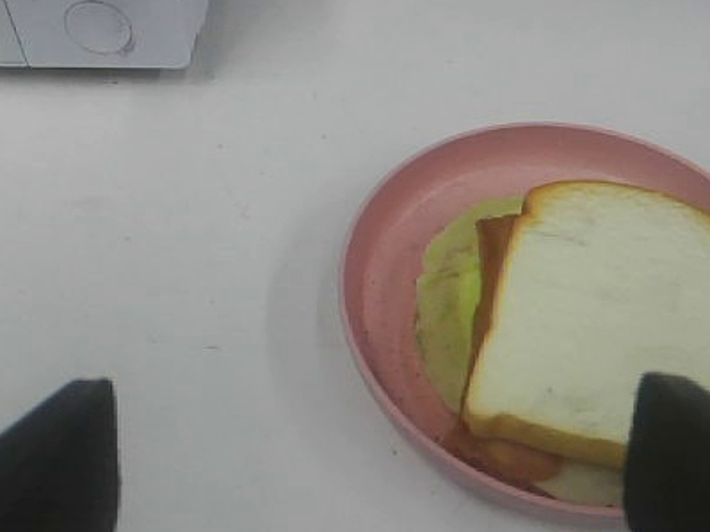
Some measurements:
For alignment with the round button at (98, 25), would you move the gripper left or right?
Relative to the gripper, the round button at (98, 25) is on the left.
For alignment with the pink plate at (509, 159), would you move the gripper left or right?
Relative to the gripper, the pink plate at (509, 159) is on the right.
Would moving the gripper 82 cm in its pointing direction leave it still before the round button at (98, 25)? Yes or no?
no
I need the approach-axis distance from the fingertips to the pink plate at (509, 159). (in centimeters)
Along the tool axis, the pink plate at (509, 159) sits beyond the tool tip by 34.2 cm.
